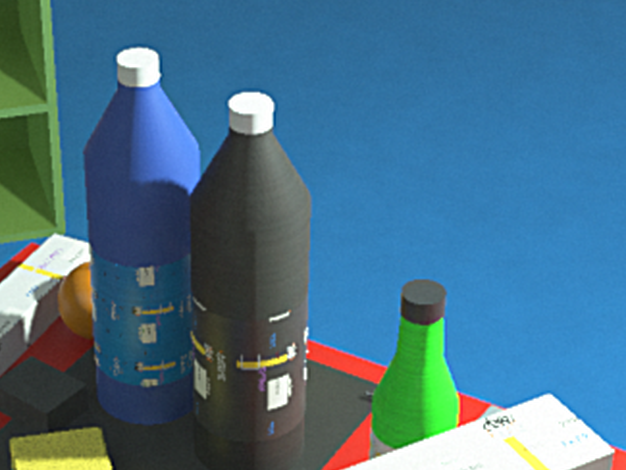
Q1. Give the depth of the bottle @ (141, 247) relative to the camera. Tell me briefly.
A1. Depth: 1.32 m.

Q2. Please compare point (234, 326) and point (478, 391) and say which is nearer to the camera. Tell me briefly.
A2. Point (234, 326) is closer to the camera.

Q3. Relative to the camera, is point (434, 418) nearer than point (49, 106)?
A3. Yes.

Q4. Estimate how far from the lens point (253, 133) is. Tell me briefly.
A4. It's 1.23 m away.

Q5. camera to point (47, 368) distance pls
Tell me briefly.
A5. I'd estimate 1.44 m.

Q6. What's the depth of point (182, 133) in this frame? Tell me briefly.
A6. I'd estimate 1.31 m.

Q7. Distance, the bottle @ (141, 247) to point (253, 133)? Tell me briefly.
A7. Roughly 0.15 m.

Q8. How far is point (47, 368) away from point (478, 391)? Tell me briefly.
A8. Around 1.29 m.

